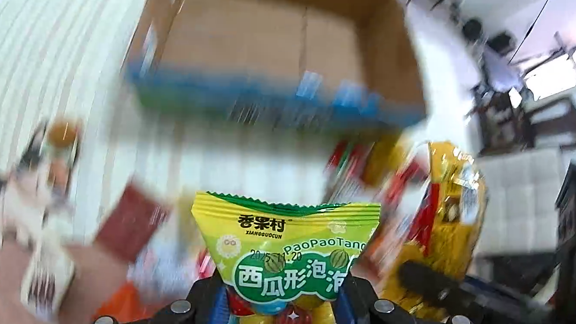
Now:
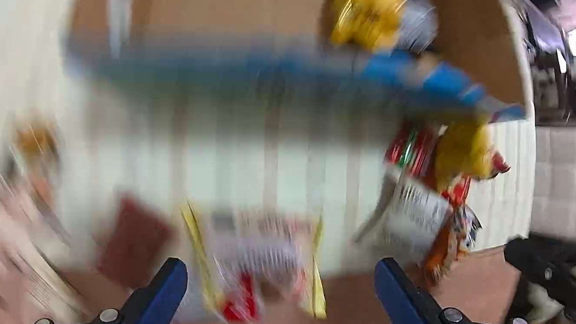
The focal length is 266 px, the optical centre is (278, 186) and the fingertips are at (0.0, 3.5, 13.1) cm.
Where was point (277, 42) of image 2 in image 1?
[249, 74]
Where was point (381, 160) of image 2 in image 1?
[323, 170]
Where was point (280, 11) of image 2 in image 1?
[253, 55]
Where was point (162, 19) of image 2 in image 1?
[172, 56]
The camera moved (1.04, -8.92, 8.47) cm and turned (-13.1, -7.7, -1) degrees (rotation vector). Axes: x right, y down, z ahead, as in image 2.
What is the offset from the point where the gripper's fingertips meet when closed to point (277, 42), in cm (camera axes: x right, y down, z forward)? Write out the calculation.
Same point in image 1: (249, 74)
Lens distortion: too large to triangulate
Estimated depth ≈ 22.6 cm
Right of the camera ≈ -0.1 cm
Down from the camera ≈ -13.6 cm
Offset = (right, down, depth) - fingertips = (-0.1, -13.6, 22.6) - (0.0, 3.5, 13.1) = (-0.1, -17.1, 9.5) cm
Between the fingers? no
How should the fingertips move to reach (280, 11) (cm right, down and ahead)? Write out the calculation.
Same point in image 1: (253, 55)
Lens distortion: too large to triangulate
Estimated depth ≈ 22.2 cm
Right of the camera ≈ 0.2 cm
Down from the camera ≈ -17.3 cm
Offset = (right, down, depth) - fingertips = (0.2, -17.3, 22.2) - (0.0, 3.5, 13.1) = (0.2, -20.8, 9.1) cm
Between the fingers? no
